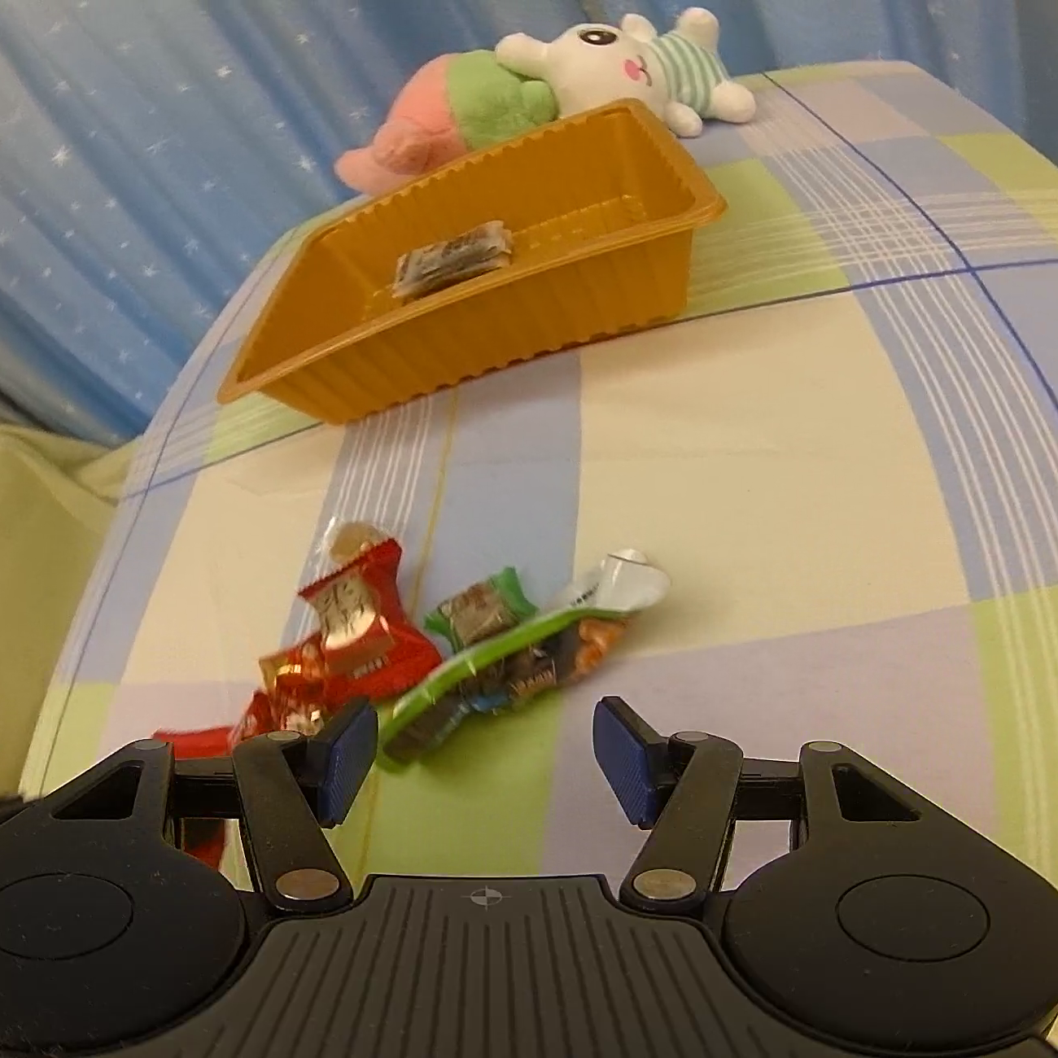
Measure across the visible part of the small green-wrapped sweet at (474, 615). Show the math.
Actual size: about 3.9 cm
Edge pixels: (435, 635), (523, 591)
Apparent size = sqrt((523 - 435)^2 + (635 - 591)^2) = 98 px
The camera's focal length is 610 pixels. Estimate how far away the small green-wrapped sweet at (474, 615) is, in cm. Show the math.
Distance from the camera = focal length * actual size / apparent size = 610 * 3.9 / 98 = 24.3 cm
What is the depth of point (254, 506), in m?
0.36
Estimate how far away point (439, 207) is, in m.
0.39
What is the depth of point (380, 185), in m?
0.49
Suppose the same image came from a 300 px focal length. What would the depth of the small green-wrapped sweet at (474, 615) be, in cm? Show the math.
Distance from the camera = focal length * actual size / apparent size = 300 * 3.9 / 98 = 11.9 cm
